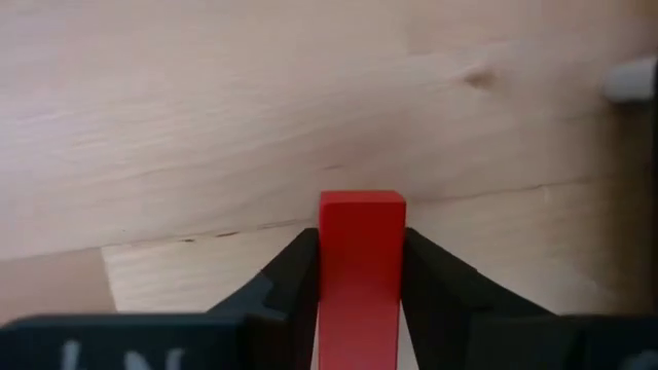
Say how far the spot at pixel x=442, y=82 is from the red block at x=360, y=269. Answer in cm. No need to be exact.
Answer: about 6 centimetres
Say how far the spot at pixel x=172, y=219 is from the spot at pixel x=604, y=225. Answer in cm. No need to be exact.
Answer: about 14 centimetres
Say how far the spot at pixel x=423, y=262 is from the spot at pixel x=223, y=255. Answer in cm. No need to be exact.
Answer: about 7 centimetres
